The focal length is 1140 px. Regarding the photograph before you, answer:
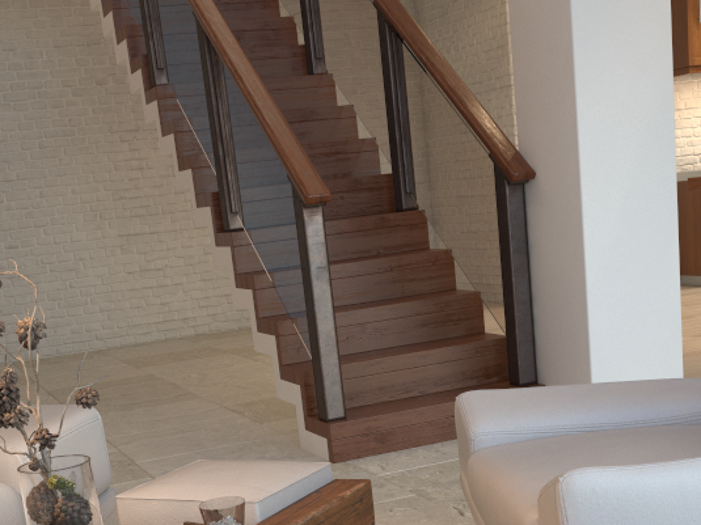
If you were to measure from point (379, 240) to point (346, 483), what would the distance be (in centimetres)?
301

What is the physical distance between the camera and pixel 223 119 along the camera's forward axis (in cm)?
541

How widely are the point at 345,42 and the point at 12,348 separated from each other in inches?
176

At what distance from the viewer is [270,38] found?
7.02m

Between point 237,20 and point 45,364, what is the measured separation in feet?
11.2

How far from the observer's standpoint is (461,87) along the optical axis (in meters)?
5.23

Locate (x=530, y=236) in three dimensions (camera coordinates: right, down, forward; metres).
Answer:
(0.75, -0.10, 4.88)

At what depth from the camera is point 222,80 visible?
211 inches

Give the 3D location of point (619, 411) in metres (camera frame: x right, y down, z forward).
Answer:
(0.65, 0.36, 2.73)

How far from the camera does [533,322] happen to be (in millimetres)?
4915

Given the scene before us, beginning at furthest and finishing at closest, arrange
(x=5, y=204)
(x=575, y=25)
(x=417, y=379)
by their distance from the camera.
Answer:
(x=5, y=204) > (x=417, y=379) > (x=575, y=25)

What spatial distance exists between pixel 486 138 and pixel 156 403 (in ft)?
8.56

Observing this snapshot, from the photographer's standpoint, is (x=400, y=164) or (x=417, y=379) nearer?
(x=417, y=379)

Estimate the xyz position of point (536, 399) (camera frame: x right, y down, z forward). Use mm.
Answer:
(458, 335, 2798)

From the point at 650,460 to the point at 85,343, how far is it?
7.78 m

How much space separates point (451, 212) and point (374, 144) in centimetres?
95

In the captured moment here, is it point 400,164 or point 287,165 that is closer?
point 287,165

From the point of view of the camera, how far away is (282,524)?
242 centimetres

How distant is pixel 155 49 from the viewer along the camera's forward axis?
6.31 metres

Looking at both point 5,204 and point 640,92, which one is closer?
point 640,92

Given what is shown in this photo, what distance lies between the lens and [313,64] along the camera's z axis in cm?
667

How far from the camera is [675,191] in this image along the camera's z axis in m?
4.67

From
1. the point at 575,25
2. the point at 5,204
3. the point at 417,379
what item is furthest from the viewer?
the point at 5,204
